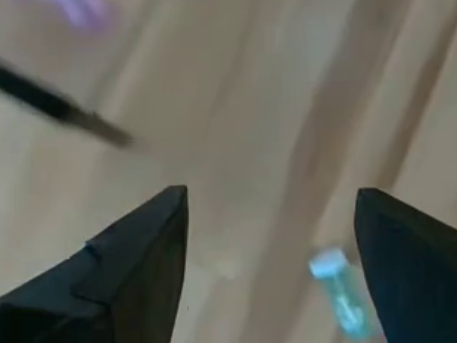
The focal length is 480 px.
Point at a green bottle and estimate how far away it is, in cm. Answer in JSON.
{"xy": [330, 270], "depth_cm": 37.5}
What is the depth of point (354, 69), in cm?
38.7
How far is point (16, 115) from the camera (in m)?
0.36
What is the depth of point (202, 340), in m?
0.36
